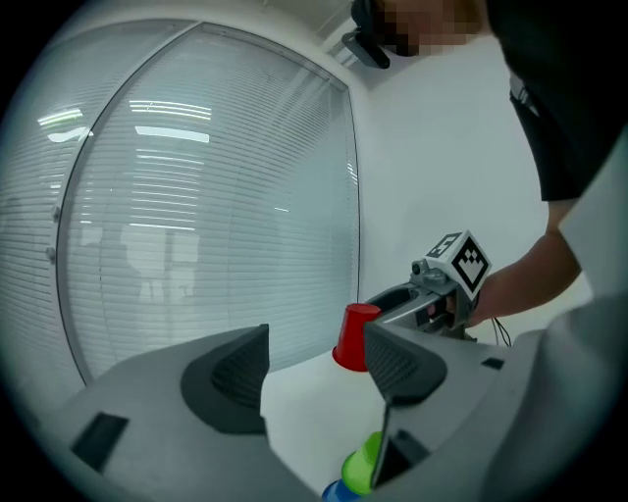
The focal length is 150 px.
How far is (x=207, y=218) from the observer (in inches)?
13.60

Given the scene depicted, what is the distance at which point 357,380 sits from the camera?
1.074 feet

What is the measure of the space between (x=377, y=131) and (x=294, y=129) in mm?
476

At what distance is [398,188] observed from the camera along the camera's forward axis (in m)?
0.58

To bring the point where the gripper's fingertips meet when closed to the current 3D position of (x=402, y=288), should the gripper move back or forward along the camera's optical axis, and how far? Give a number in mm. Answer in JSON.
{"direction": "forward", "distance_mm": 111}

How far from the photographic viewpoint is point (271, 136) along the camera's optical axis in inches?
17.92

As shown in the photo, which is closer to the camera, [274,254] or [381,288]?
[274,254]

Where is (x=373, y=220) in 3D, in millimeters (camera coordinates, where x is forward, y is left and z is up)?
(672, -280, 148)

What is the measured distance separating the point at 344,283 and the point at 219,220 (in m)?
0.56

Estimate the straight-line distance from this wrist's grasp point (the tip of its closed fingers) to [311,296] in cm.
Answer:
45.7

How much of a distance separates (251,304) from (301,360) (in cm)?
32.3

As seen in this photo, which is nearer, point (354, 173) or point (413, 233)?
point (413, 233)

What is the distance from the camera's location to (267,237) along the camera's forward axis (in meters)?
0.45

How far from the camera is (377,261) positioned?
645 millimetres

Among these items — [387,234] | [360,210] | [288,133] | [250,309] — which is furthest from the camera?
[360,210]

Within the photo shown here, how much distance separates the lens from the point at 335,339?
62.1 centimetres

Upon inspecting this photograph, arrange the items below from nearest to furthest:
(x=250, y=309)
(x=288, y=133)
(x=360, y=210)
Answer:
(x=250, y=309)
(x=288, y=133)
(x=360, y=210)

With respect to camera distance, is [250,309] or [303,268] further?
[303,268]

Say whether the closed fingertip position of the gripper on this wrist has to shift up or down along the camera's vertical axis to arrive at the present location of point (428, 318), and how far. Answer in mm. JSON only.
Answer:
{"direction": "down", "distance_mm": 27}

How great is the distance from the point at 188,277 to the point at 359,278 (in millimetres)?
676

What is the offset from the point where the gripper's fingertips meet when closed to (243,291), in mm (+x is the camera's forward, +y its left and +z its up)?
(292, 215, -66)

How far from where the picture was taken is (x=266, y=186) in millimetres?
451

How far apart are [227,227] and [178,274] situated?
18.1 centimetres

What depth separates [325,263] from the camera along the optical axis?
59.4 cm

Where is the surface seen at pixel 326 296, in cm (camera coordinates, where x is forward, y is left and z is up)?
(59.4, -4.8, -18.9)

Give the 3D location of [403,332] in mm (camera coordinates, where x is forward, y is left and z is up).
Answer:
(68, -49, -45)

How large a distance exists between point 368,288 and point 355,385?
1.403ft
